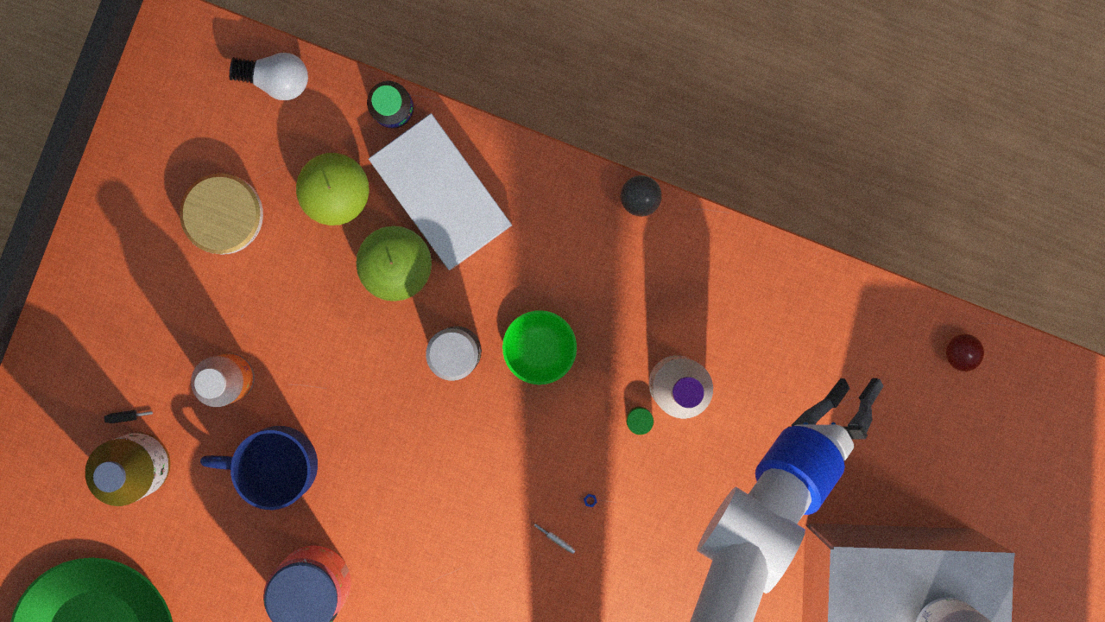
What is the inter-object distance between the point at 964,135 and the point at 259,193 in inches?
49.62

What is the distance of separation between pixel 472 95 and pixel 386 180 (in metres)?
0.931

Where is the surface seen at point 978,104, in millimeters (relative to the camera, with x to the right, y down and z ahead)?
(603, -292, 3558)

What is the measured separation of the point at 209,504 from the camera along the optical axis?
2684 millimetres

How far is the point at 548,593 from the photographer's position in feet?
8.809

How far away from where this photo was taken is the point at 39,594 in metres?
2.667

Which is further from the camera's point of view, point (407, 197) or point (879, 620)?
point (407, 197)

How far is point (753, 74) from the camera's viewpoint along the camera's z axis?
3558 mm

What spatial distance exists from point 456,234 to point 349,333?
16.0cm

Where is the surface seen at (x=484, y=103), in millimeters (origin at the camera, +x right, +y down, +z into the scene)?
(-96, -294, 3558)

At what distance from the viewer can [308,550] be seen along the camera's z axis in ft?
8.616

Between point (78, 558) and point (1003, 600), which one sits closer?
point (1003, 600)

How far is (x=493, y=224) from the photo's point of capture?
264.5 cm

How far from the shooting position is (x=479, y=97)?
355.8 centimetres

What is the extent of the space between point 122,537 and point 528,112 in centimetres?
110.3

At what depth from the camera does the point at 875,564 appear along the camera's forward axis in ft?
8.016

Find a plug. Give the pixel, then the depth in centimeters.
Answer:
(556, 539), 267.6 centimeters

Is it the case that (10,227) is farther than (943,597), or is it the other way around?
(10,227)

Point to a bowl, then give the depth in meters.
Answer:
(539, 347), 2.678 meters
